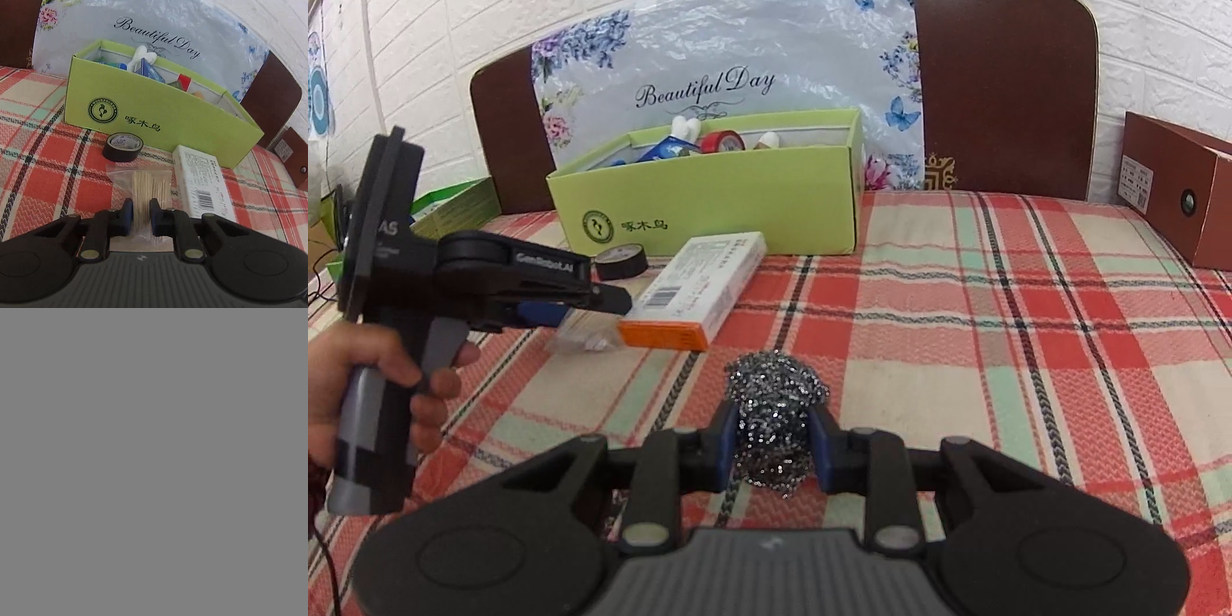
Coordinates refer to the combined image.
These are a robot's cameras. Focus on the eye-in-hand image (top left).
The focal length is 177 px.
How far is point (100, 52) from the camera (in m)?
0.27
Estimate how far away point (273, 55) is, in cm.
27.3
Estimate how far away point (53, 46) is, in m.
0.26
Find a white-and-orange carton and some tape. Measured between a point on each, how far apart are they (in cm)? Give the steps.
White-and-orange carton: pixel (202, 182), depth ≈ 18.4 cm
Tape: pixel (123, 147), depth ≈ 19.1 cm
Offset in the image plane ≈ 9.4 cm
Depth offset = 19.1 − 18.4 = 0.7 cm
Total distance = √(offset in the image plane² + depth offset²) = √(9.4² + 0.7²) = 9.4 cm
